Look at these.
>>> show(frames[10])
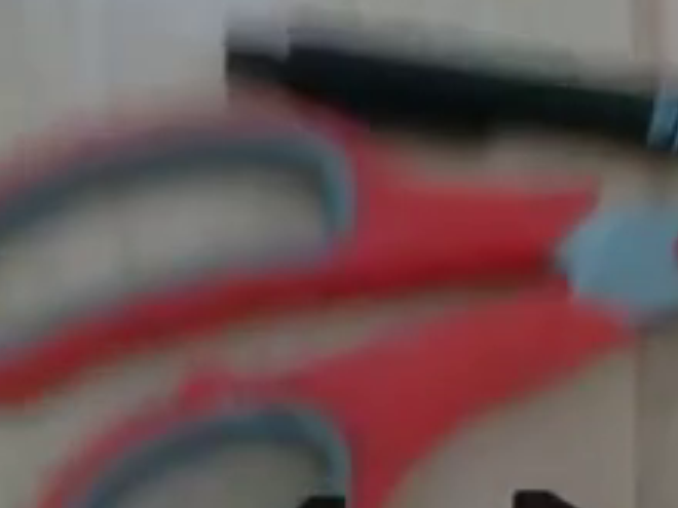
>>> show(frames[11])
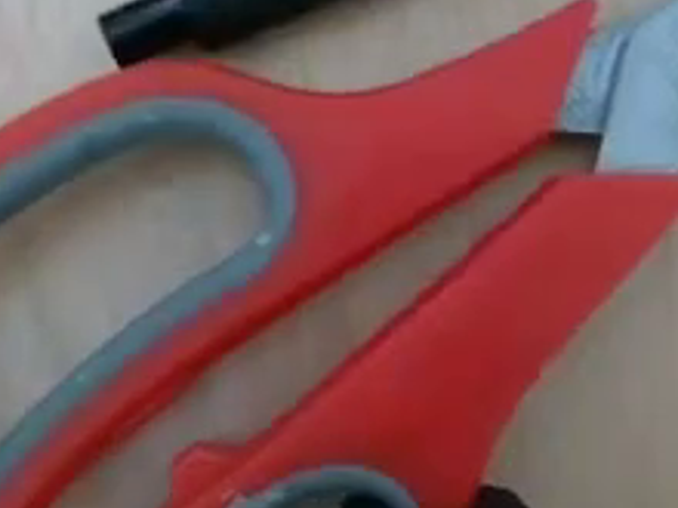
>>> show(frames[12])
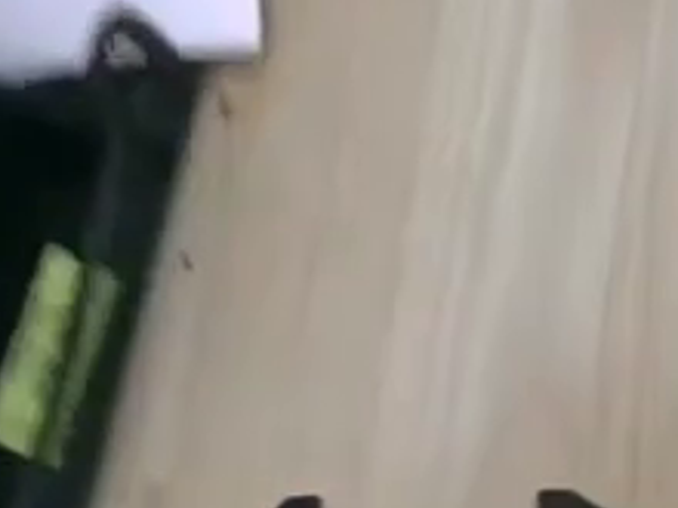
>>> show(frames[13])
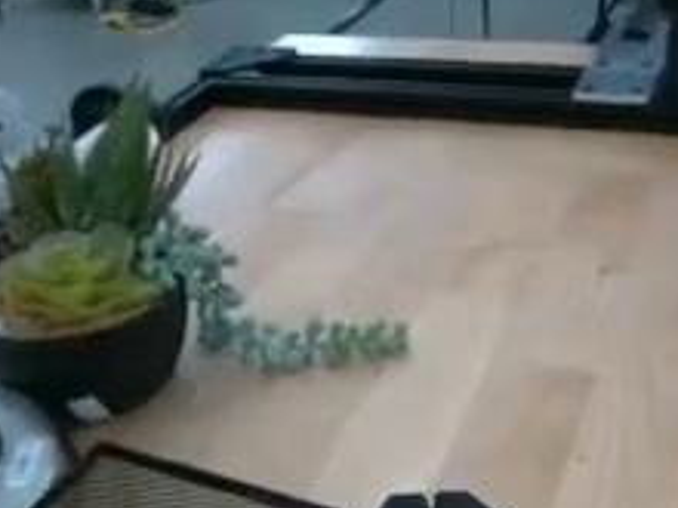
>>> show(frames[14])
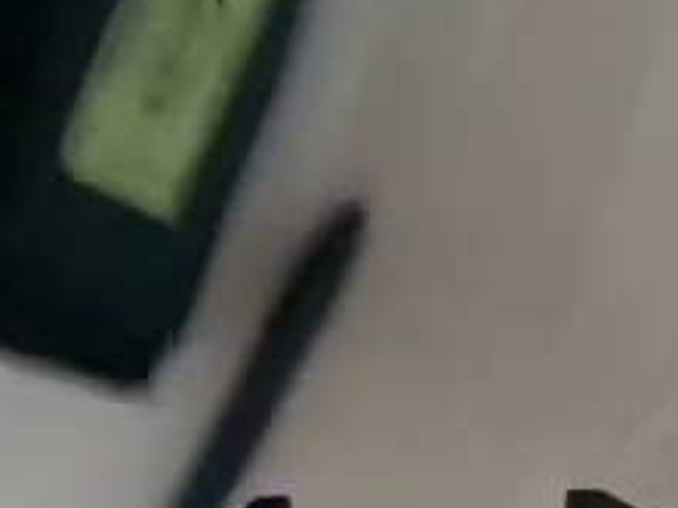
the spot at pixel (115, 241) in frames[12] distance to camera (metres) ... 0.232
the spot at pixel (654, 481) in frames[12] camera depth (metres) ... 0.209
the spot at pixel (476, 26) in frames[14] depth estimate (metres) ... 0.176
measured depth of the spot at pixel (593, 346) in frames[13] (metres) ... 0.465
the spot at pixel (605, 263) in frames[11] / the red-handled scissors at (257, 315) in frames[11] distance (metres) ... 0.033
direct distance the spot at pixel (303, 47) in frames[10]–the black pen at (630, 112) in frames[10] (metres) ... 0.051
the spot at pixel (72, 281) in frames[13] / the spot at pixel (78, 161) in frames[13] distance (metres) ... 0.094
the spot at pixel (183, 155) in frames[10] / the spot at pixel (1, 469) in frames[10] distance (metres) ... 0.052
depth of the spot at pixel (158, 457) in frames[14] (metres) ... 0.181
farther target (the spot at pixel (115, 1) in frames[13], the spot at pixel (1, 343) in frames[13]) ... spot at pixel (115, 1) in frames[13]
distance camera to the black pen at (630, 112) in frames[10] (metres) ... 0.157
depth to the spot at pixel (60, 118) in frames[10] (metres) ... 0.148
